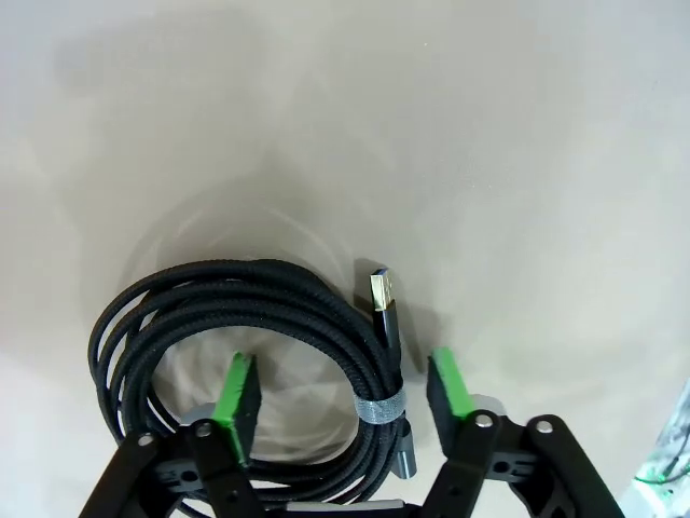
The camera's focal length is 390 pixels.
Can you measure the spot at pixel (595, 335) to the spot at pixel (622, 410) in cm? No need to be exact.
The distance of the spot at pixel (595, 335) from the spot at pixel (622, 410) is about 7 cm.
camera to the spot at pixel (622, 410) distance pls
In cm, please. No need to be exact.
The spot at pixel (622, 410) has a depth from the camera of 17 cm.
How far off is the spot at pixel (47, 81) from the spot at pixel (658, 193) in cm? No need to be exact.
The actual distance between the spot at pixel (658, 193) and the spot at pixel (47, 81) is close to 26 cm.
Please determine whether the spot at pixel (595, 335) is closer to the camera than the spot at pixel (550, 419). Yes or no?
no
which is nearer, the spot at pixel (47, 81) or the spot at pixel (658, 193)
Of the two, the spot at pixel (47, 81) and the spot at pixel (658, 193), the one nearest the camera is the spot at pixel (47, 81).
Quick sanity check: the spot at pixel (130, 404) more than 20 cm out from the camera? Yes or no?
no
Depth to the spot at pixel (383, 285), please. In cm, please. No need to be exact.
The estimated depth of the spot at pixel (383, 285) from the camera is 13 cm.
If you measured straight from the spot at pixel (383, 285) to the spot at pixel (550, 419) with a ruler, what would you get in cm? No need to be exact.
Taking depth into account, the spot at pixel (383, 285) and the spot at pixel (550, 419) are 7 cm apart.
